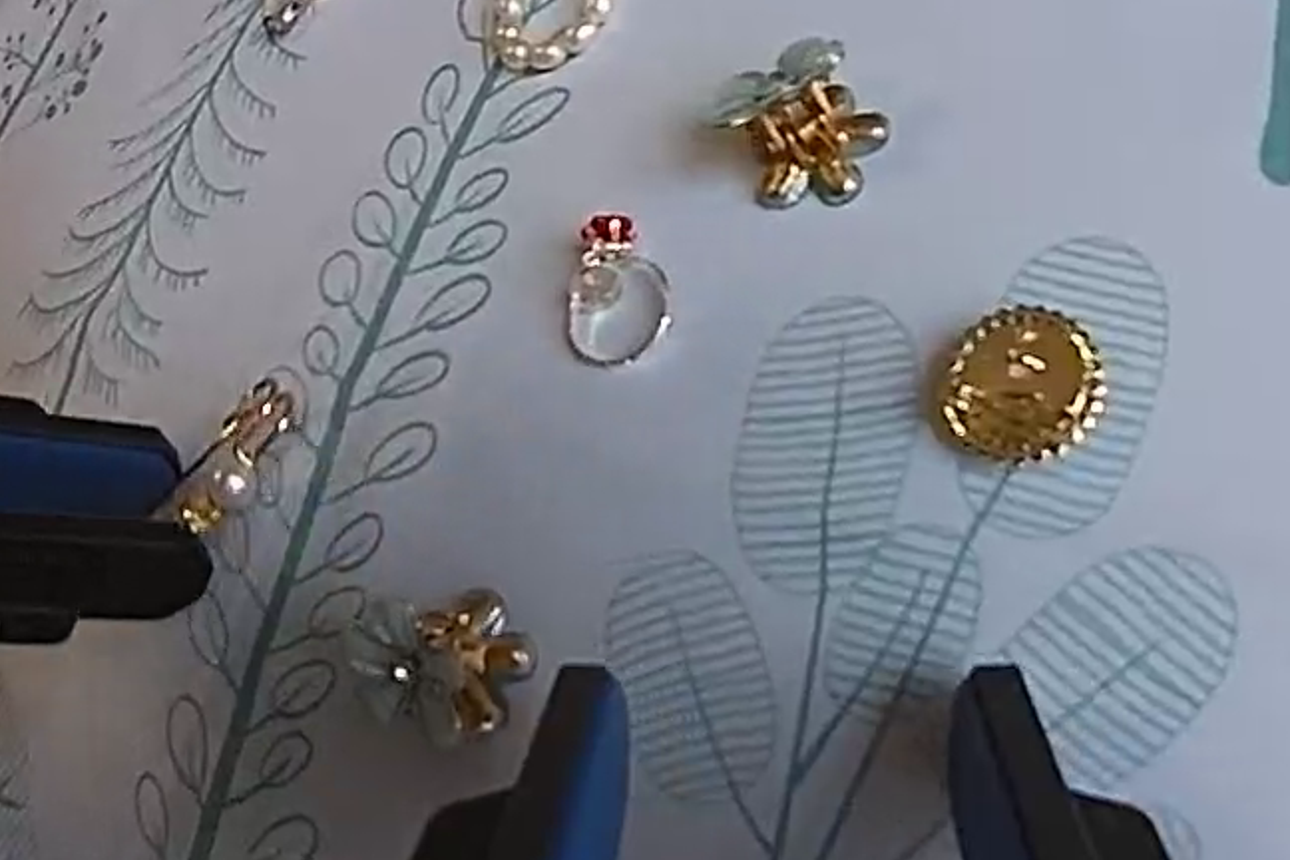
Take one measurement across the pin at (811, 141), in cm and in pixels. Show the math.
True span ≈ 2.2 cm
Edge pixels: (768, 70), (847, 199)
Span in pixels = √((847 - 768)² + (199 - 70)²) = 151 px
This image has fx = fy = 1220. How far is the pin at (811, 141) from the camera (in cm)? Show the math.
Distance = focal length · true span / span in pixels = 1220 · 2.2 / 151 = 17.8 cm
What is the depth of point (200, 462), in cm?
18.9
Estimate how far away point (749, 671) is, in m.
0.143
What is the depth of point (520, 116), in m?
0.197
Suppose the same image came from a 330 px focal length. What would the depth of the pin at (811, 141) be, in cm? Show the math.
Distance = focal length · true span / span in pixels = 330 · 2.2 / 151 = 4.8 cm
